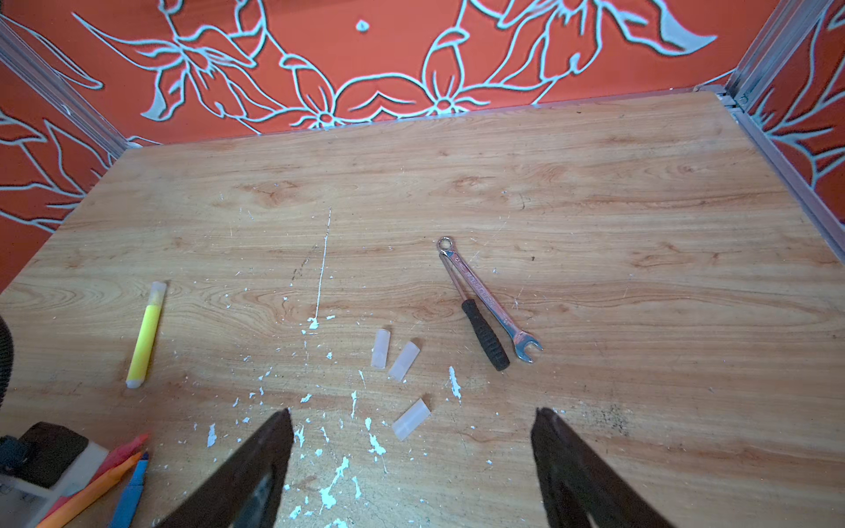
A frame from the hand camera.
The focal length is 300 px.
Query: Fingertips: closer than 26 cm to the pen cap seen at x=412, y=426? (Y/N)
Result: Y.
